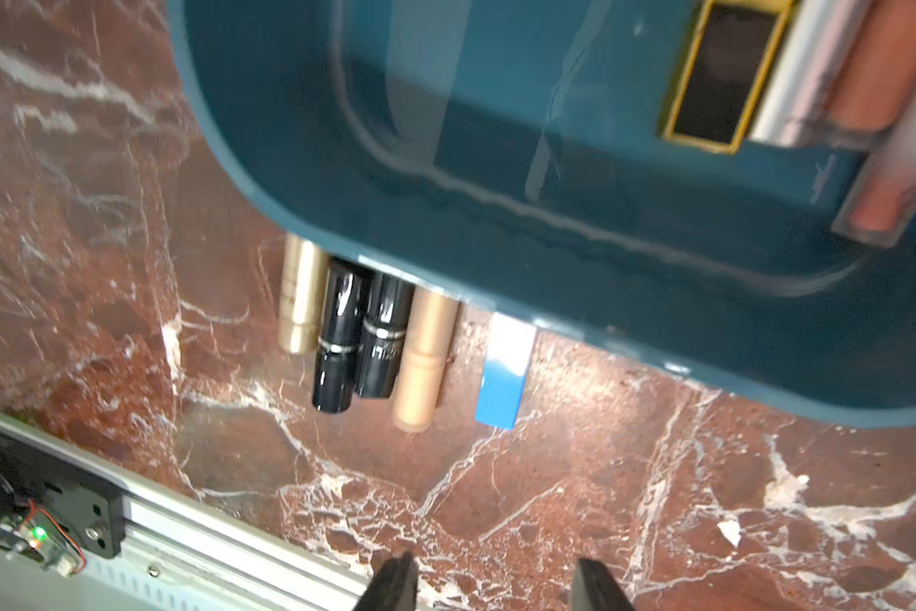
Question: To reach the pale tube seen at <433, 311>, how far do I go left or right, up or down, forward or back?
[a] left by 2.7 centimeters, up by 0.9 centimeters, forward by 11.0 centimeters [b] right by 2.7 centimeters, up by 0.9 centimeters, forward by 11.0 centimeters
Answer: [a] left by 2.7 centimeters, up by 0.9 centimeters, forward by 11.0 centimeters

